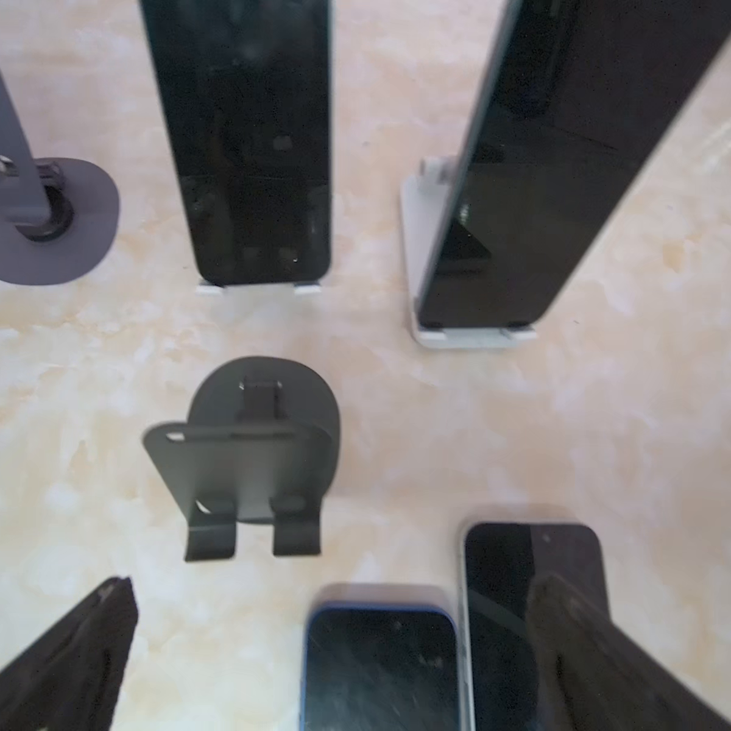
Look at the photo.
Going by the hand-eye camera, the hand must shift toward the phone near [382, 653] down.
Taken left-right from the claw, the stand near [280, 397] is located 0.03 metres left.
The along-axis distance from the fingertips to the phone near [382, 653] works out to 0.05 metres.
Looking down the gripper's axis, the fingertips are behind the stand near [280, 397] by 0.13 metres.
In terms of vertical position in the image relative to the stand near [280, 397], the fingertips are further down.
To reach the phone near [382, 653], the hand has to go right.
